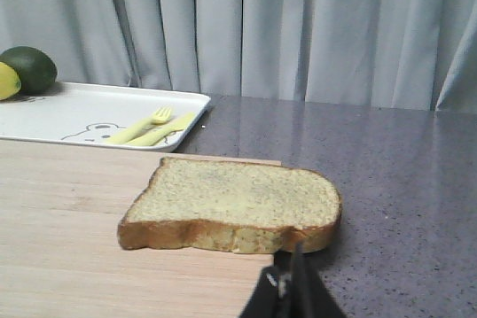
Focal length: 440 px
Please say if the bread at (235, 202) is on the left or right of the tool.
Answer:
left
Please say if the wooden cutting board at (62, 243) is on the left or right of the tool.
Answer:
left
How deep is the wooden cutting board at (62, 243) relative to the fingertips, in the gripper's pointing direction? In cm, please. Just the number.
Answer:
14.1
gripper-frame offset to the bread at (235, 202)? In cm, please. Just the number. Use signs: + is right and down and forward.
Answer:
(-3.6, 5.0, 17.8)
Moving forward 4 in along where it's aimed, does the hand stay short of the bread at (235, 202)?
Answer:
Yes.
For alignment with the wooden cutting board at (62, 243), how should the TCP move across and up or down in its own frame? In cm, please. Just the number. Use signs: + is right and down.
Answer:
(-13.9, 6.2)
